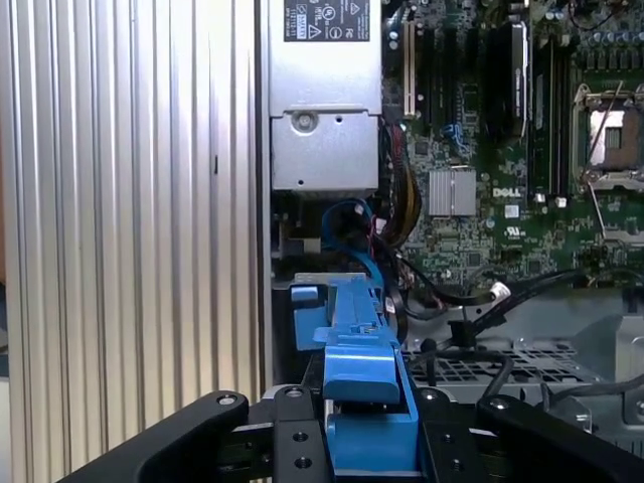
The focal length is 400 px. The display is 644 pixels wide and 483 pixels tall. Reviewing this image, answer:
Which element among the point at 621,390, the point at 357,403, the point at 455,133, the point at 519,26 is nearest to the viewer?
the point at 357,403

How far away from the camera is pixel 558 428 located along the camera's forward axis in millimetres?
97

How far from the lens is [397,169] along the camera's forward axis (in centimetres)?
30.5

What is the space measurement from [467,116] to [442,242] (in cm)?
12.0

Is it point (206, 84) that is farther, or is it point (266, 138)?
point (206, 84)

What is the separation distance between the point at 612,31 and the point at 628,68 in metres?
0.037

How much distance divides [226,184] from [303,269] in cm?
16.1

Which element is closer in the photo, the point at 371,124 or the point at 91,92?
the point at 371,124

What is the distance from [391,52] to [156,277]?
12.50 inches

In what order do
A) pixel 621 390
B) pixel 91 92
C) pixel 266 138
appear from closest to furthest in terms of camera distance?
pixel 266 138, pixel 621 390, pixel 91 92

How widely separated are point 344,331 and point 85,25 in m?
0.438

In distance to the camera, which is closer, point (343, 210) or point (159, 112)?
point (343, 210)

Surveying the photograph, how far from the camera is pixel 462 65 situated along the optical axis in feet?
1.209

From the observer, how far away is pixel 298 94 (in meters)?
0.230

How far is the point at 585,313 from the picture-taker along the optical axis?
0.393 m

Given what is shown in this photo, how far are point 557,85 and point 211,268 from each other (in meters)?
0.373

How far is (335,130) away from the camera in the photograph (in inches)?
9.17

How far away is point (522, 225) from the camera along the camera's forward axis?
14.88 inches

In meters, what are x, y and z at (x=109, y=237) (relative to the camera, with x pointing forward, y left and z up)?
(0.403, 0.218, 0.008)

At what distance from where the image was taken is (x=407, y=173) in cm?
30.3

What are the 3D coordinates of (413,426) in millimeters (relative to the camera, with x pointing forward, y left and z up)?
(99, -23, -45)

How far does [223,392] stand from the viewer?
109 millimetres

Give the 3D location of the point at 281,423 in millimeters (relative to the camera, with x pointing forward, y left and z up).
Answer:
(95, 10, -43)
